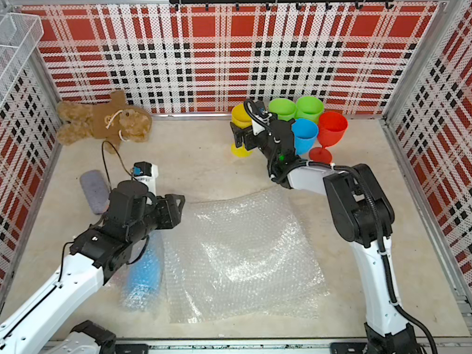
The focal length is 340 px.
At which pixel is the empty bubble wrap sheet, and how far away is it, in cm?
(249, 256), 86.9 cm
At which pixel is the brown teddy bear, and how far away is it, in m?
(113, 122), 1.114 m
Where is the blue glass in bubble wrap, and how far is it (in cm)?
(143, 278), 78.7 cm
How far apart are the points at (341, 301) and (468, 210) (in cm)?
41.8
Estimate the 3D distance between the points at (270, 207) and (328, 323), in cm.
30.9
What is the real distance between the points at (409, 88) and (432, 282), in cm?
60.5
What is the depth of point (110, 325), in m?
0.809
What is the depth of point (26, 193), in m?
1.045
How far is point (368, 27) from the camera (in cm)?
101.1
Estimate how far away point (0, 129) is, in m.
0.919
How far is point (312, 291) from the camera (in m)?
0.816
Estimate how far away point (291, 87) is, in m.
1.215
